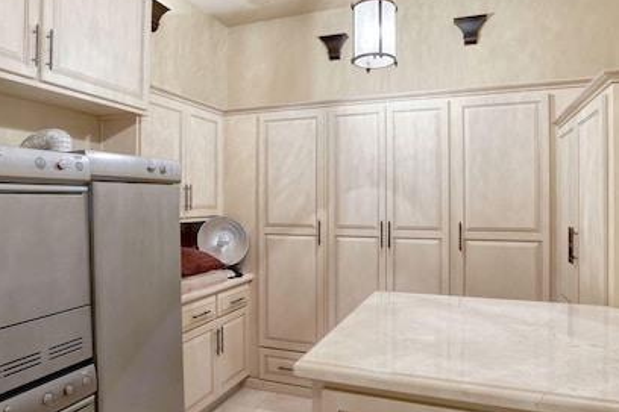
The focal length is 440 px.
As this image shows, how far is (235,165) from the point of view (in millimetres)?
3455

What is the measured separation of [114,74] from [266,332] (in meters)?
2.10

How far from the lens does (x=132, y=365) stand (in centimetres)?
190

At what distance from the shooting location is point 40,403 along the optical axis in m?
1.50

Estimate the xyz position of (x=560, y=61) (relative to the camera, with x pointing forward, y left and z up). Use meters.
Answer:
(2.91, -1.66, 0.96)

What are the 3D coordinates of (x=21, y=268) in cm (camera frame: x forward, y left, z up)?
(146, 94, -21)

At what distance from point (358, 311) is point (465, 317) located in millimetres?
399

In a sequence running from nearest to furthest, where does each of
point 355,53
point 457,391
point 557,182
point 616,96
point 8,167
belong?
point 457,391
point 8,167
point 616,96
point 355,53
point 557,182

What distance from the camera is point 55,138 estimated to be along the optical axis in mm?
1741

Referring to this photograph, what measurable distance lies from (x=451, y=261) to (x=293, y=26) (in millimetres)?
2196

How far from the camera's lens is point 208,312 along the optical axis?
2.85 metres

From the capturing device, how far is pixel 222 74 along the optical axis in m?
3.70

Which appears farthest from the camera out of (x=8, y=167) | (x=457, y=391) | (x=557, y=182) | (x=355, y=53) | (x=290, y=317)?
(x=290, y=317)

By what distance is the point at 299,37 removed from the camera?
3.54 m

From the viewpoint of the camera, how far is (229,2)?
330 centimetres

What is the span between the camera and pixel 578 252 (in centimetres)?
226

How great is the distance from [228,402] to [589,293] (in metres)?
2.39

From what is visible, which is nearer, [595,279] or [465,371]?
[465,371]

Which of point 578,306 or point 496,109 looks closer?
point 578,306

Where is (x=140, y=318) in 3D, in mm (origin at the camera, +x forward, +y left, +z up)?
(1947, 742, -495)

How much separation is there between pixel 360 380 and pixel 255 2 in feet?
9.77

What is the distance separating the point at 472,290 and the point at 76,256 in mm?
2319

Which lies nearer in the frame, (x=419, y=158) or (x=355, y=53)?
(x=355, y=53)
